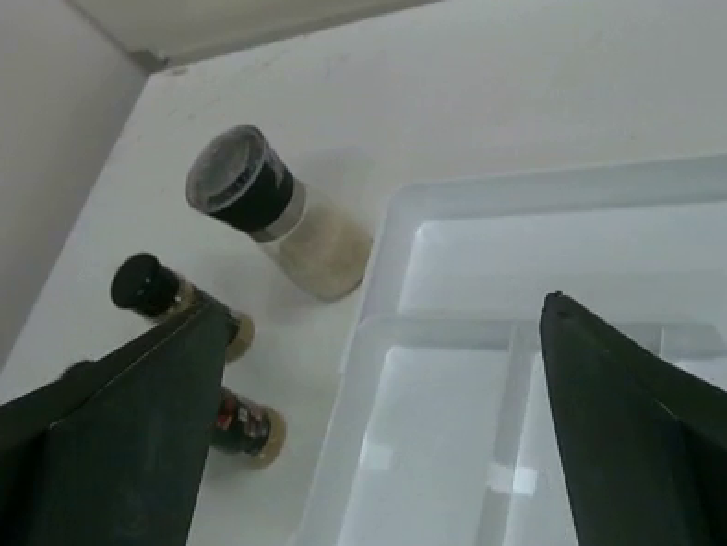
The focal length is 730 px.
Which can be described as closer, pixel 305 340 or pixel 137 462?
pixel 137 462

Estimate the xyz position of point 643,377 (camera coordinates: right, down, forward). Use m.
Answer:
(0.038, 0.014, 0.097)

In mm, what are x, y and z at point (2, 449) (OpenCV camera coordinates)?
(-38, 19, 80)

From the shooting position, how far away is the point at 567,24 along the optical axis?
1.743 feet

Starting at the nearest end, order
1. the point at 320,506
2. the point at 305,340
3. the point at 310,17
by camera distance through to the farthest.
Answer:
the point at 320,506, the point at 305,340, the point at 310,17

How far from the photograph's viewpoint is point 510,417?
1.322ft

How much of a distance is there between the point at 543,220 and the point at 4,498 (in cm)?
41.7

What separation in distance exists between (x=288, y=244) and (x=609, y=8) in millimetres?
293

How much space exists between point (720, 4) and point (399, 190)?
0.251 m

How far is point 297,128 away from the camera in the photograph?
0.652 metres

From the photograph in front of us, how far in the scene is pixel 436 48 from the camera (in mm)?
600

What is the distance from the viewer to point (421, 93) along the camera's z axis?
584 millimetres

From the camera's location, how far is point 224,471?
1.680ft

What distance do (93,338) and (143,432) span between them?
60.1 cm

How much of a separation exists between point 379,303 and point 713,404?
386mm

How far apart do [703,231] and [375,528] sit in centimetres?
25.1

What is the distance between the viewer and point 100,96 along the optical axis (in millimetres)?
898

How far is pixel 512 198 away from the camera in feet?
1.502

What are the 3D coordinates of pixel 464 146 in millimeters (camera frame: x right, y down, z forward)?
(75, -94, 531)

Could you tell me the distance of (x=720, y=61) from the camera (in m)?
0.443

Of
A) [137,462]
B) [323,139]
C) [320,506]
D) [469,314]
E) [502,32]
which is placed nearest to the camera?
[137,462]

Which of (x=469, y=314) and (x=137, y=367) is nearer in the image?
(x=137, y=367)

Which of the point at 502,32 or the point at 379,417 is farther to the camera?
the point at 502,32
